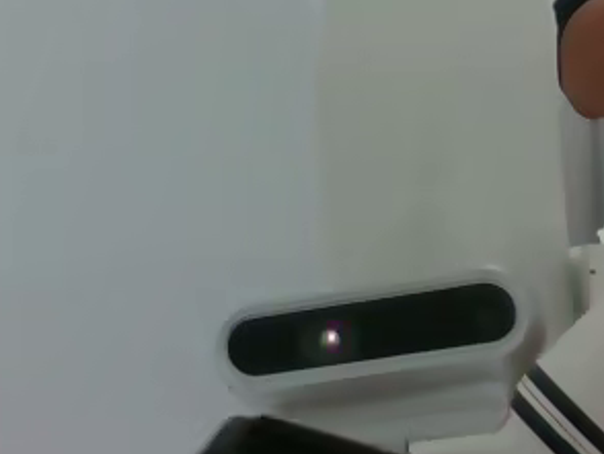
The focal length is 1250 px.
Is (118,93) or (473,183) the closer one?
(118,93)

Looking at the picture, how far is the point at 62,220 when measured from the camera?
0.819 meters

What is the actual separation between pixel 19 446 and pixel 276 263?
201 mm

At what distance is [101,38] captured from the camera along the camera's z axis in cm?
83.3

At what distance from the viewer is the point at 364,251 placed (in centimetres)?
190.1

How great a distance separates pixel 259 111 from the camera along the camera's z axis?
81.8 centimetres

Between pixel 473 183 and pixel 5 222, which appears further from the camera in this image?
pixel 473 183

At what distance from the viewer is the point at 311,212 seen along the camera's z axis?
0.807 m

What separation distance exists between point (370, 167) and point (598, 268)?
0.357 meters

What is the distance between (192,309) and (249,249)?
0.053 meters

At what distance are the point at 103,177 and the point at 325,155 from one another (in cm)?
14.7

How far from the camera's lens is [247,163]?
0.814 meters

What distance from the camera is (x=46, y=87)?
2.731 ft

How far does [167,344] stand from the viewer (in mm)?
802

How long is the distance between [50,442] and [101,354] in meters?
0.064

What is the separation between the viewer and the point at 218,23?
0.828 metres

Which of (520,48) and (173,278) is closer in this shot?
(173,278)

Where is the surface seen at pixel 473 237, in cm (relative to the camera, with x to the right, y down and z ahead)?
(25.5, 1.4, 192.1)

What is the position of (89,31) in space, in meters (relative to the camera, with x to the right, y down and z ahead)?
(-0.144, -0.133, 0.835)

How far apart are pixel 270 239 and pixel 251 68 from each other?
114 mm

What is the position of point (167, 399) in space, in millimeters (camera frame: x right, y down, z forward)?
(-85, 109, 798)
